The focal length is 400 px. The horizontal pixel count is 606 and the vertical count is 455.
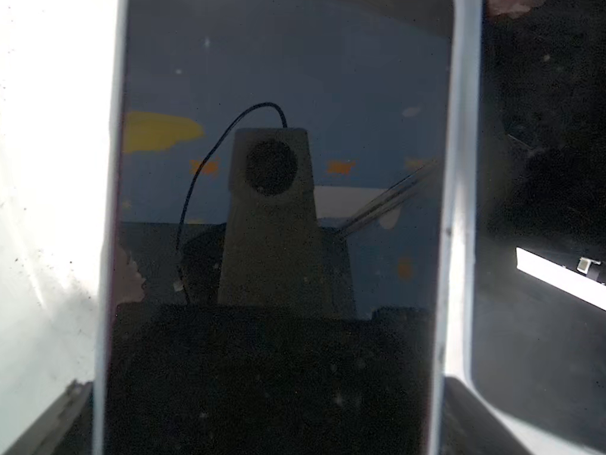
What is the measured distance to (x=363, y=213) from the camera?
0.08 metres

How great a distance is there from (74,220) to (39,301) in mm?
49

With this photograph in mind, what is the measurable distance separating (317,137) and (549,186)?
69 millimetres

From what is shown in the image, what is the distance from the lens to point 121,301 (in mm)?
72

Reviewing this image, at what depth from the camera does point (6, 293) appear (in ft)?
0.57

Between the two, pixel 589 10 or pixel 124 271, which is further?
pixel 589 10

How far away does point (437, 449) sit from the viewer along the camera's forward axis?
0.08m

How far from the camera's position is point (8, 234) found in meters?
0.17

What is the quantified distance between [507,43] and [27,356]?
0.740 ft

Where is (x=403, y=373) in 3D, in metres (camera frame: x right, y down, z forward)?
(0.017, 0.024, 0.078)

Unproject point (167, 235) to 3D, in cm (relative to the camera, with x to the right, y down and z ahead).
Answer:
(-2.6, 0.1, 7.3)

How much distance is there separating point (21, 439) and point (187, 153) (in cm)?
5.3

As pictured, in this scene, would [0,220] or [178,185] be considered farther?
[0,220]

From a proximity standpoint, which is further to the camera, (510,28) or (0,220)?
(0,220)

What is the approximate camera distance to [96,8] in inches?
4.77

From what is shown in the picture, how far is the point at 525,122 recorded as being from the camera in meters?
0.10

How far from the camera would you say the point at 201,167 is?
72 mm
